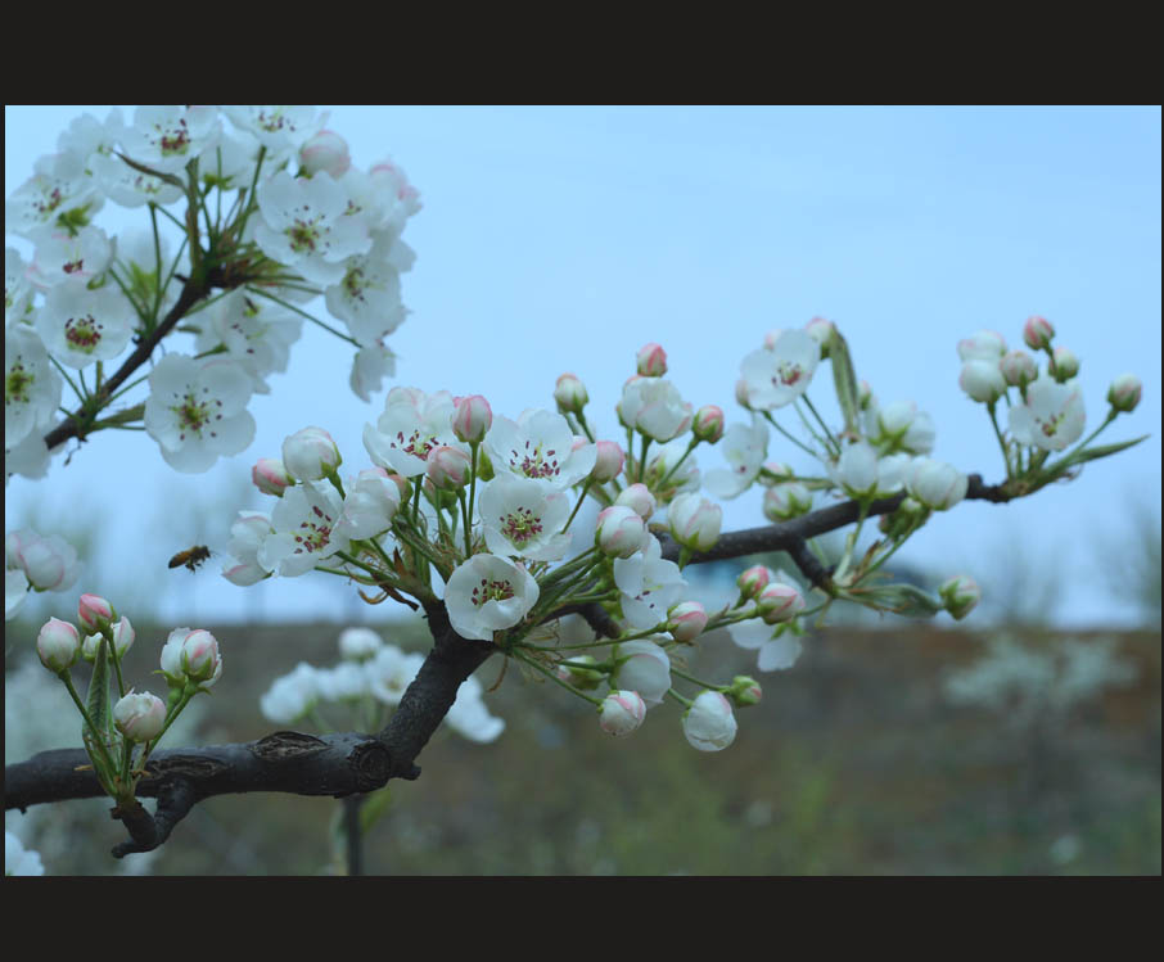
(1) Please report the distance between the lens and the cluster of blossoms seen at [645, 488]. Answer in cm.
Solution: ~53.2 centimeters
(2) Which one is more in the foreground, pixel [992, 355] or the knot on branch seen at [287, 746]?
Solution: the knot on branch seen at [287, 746]
(3) distance camera pixel [649, 389]
Answer in cm.
Solution: ~58.6 centimeters
(4) Estimate depth: pixel [906, 515]. Answer in cm.
Solution: ~63.5 centimeters
(5) Can you tell how far pixel [184, 116] is from the camera in cm?
Solution: ~64.3 centimeters
